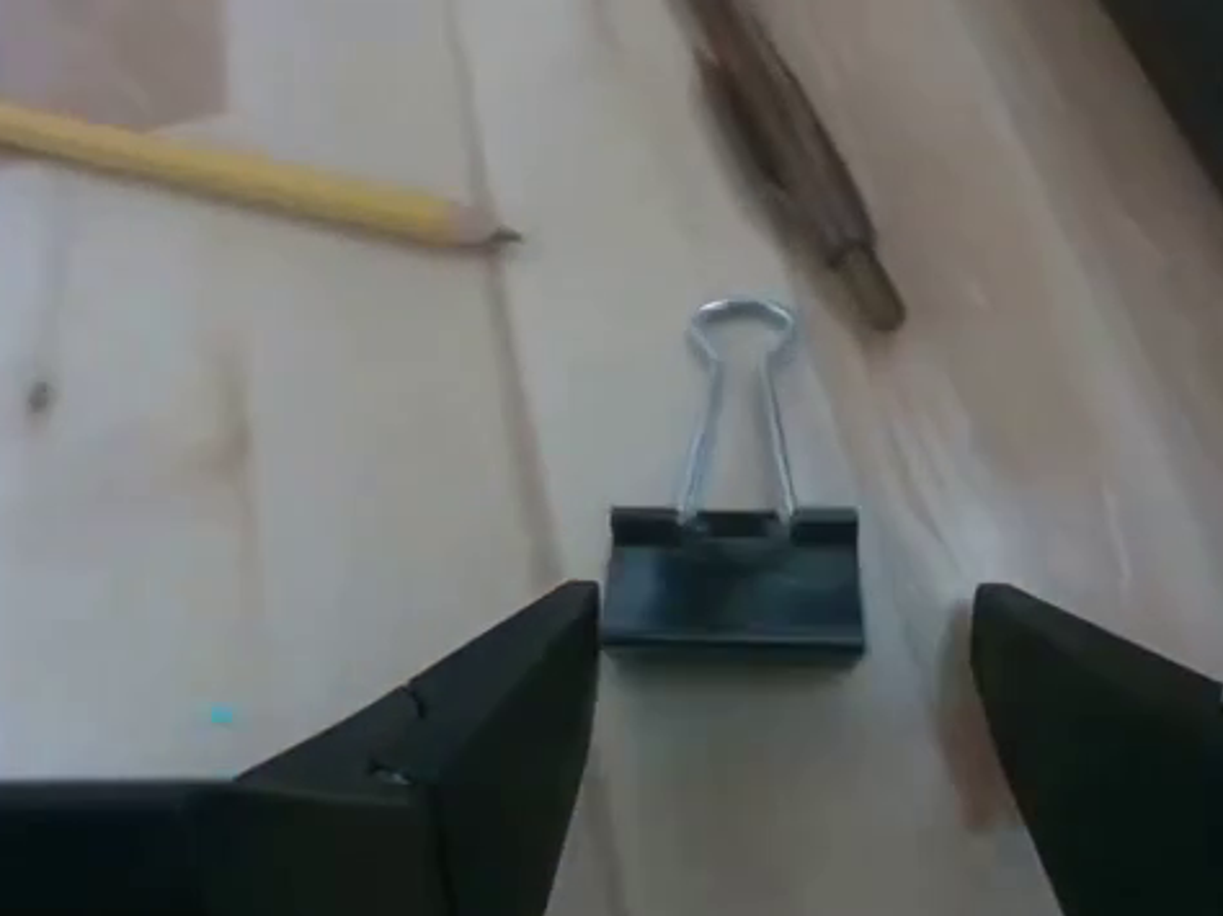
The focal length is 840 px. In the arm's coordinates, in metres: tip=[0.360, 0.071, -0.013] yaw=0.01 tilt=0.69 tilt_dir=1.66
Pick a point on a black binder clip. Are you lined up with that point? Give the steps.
Black binder clip: at (734, 584)
Going straight down, the gripper lands at: (792, 613)
Error right in the picture ≈ -0.008 m
Error up in the picture ≈ 0.003 m
Picture right, in the arm's axes = (cos(yaw), sin(yaw)) = (cos(0.01), sin(0.01)) = (1.000, 0.010)
Picture up, in the arm's axes = (-sin(yaw), cos(yaw)) = (-0.010, 1.000)
Move = error right · picture right + error up · picture up = -0.008 · (1.000, 0.010) + 0.003 · (-0.010, 1.000) = (-0.008, 0.003) m
Target = tip + move = (0.360, 0.071) + (-0.008, 0.003) = (0.352, 0.074) m
Length of the move = √((-0.008)² + 0.003²) = 0.009 m
Lined up (within 0.02 m)? 0.009 < 0.02, so yes
